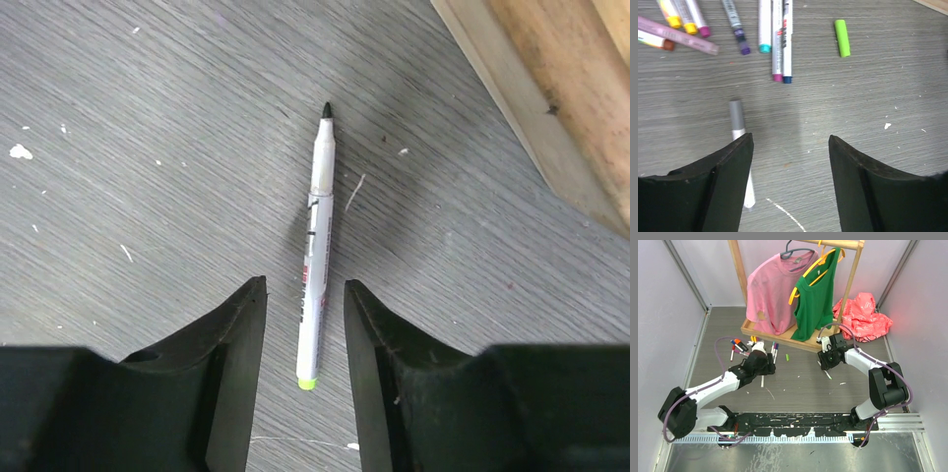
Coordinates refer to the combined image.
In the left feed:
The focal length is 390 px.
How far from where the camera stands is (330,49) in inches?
5.50

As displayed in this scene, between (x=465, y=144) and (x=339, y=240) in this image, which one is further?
(x=339, y=240)

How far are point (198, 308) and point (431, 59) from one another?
15.1cm

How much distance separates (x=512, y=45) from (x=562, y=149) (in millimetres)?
32

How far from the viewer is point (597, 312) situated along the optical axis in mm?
162

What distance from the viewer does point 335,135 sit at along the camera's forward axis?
0.151m

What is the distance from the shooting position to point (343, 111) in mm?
147

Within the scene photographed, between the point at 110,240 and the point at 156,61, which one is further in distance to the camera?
the point at 110,240

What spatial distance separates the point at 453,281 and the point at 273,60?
11.6cm

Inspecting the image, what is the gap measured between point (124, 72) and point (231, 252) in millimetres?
86

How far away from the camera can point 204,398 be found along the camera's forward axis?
65 millimetres

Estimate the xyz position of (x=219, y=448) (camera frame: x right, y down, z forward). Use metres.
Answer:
(-0.018, 0.041, 0.076)

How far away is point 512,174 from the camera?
0.481ft

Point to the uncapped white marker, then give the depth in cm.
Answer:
[319, 231], 15.8 cm

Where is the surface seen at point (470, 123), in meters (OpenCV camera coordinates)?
(0.059, -0.043, 0.142)

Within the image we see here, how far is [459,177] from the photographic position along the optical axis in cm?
15.0

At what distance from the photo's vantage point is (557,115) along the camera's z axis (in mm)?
92

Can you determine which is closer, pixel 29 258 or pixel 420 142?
pixel 420 142
